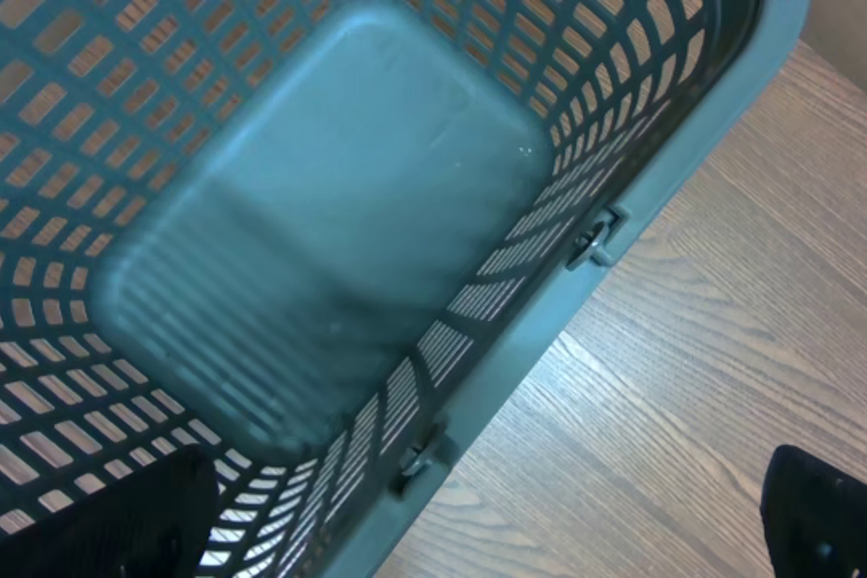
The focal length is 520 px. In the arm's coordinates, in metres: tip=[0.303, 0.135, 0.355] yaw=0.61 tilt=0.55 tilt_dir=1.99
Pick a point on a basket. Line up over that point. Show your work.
Basket: at (334, 241)
Where the gripper would land: (448, 408)
Offset right in the picture ≈ -0.083 m
Offset up in the picture ≈ 0.102 m
Picture right, in the arm's axes = (cos(yaw), sin(yaw)) = (cos(0.61), sin(0.61)) = (0.820, 0.573)
Picture up, in the arm's axes = (-sin(yaw), cos(yaw)) = (-0.573, 0.820)
Move = offset right × picture right + offset up × picture up = -0.083 × (0.820, 0.573) + 0.102 × (-0.573, 0.820) = (-0.127, 0.036) m
Goal = tip + move = (0.303, 0.135) + (-0.127, 0.036) = (0.176, 0.171) m
Distance to move = √((-0.127)² + 0.036²) = 0.132 m
Already lined up (within 0.02 m)? 0.132 ≥ 0.02, so no
